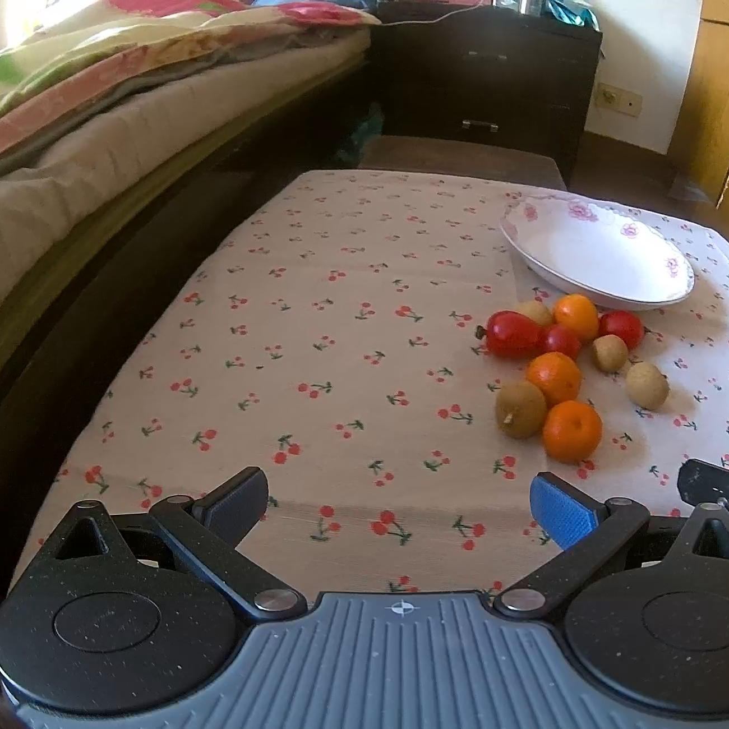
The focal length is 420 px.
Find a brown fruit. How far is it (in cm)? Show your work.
Position in the image: (520, 411)
Edge pixels: (514, 384), (526, 437)
Span in pixels = √((526 − 514)² + (437 − 384)²) = 54 px
Physical span ≈ 2.9 cm
Distance from the camera = focal length × physical span ÷ span in pixels = 420 × 2.9 ÷ 54 = 22.6 cm
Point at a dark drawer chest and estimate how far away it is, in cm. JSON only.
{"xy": [485, 74], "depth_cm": 82.4}
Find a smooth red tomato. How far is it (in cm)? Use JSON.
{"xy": [622, 325], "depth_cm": 26.5}
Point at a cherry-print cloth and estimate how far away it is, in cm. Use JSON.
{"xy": [320, 355], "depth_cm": 25.7}
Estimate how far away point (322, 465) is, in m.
0.207
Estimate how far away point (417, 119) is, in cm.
94.1
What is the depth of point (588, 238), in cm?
37.3
